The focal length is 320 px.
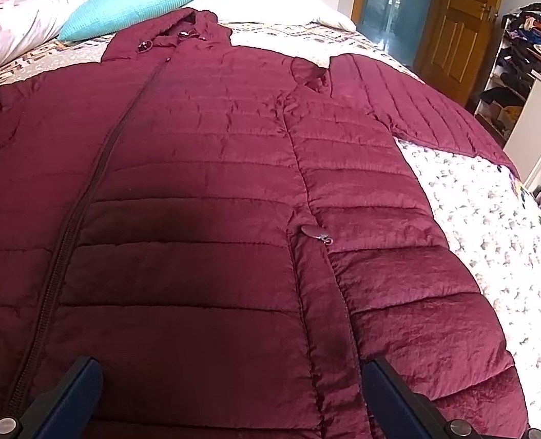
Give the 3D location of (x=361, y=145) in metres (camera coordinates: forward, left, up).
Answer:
(0.247, -0.075, 0.061)

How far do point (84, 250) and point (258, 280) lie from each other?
0.310 ft

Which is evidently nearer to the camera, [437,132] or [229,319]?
[229,319]

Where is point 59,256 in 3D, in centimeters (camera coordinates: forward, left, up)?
(14.6, 11.6, -1.7)

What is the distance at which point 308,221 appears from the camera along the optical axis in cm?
18.2

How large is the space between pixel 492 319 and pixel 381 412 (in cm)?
10.6

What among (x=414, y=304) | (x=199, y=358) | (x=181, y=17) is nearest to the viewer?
(x=199, y=358)

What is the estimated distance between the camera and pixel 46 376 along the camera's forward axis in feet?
0.322

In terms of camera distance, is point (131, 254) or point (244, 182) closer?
point (131, 254)

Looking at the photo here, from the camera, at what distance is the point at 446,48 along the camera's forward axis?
7.211 ft

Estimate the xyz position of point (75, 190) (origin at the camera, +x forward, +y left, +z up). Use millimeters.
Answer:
(187, 132, 25)

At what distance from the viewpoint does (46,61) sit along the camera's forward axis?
489 millimetres

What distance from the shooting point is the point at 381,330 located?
0.132 meters

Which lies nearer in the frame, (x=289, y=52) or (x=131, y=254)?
(x=131, y=254)

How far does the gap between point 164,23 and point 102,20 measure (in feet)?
1.347

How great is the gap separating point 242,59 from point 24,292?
0.375 meters

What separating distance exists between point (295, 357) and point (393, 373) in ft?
0.149

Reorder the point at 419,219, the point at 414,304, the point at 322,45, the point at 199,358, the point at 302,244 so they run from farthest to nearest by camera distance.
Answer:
1. the point at 322,45
2. the point at 419,219
3. the point at 302,244
4. the point at 414,304
5. the point at 199,358

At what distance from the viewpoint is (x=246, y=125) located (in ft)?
0.818

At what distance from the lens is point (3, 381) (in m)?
0.093

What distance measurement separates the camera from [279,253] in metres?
0.162

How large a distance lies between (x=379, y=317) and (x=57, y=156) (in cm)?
25.6

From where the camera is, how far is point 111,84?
31.5 centimetres
